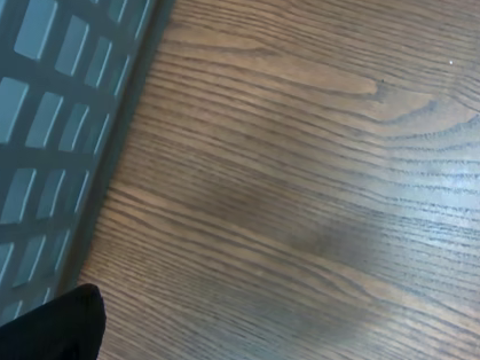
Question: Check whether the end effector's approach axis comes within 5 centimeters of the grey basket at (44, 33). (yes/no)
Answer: no

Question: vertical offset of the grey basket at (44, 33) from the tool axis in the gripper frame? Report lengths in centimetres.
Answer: up: 5.8 centimeters

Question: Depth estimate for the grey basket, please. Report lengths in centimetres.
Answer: around 14.7 centimeters

